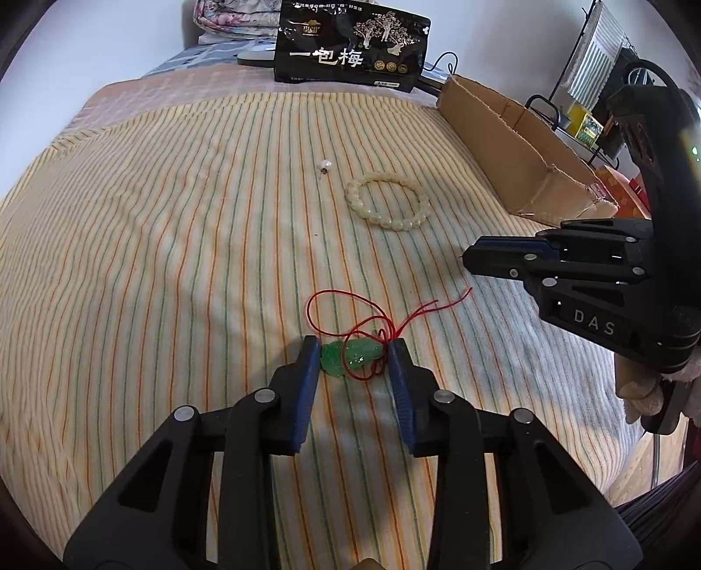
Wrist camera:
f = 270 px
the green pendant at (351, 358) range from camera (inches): 4.5
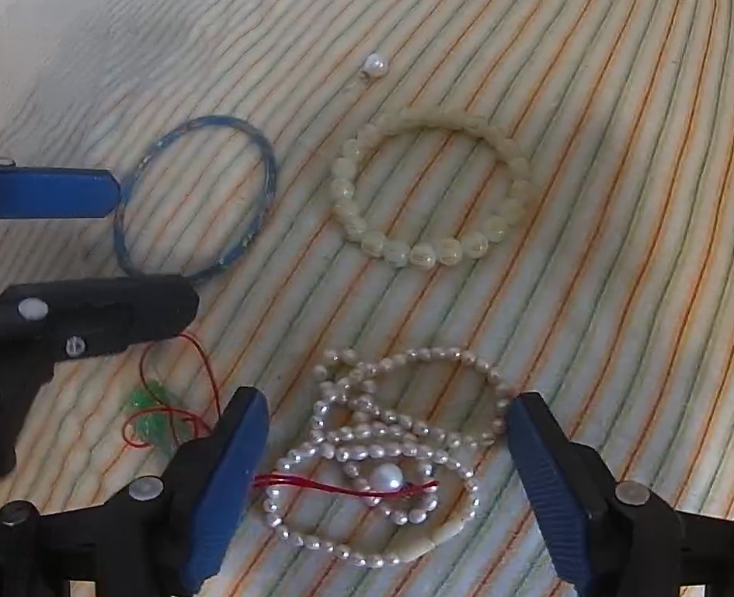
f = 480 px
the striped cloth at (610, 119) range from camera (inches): 5.5
